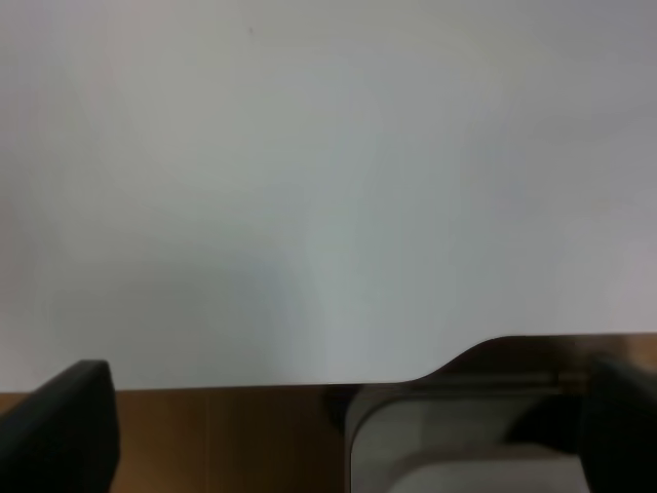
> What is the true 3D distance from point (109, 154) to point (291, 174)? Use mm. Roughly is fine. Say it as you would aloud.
ninety-six millimetres
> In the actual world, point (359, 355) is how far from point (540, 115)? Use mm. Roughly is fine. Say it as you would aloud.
one hundred sixty-five millimetres
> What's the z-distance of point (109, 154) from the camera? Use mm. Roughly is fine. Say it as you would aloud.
three hundred thirty millimetres
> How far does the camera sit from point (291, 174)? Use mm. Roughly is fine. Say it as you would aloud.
three hundred thirty-six millimetres
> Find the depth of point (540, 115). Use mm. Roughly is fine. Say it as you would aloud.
three hundred forty-four millimetres
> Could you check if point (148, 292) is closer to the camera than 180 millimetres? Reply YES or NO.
NO
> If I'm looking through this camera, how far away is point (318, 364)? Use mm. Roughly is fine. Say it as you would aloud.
three hundred forty-one millimetres
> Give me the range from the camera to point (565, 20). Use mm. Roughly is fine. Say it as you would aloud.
three hundred forty-one millimetres
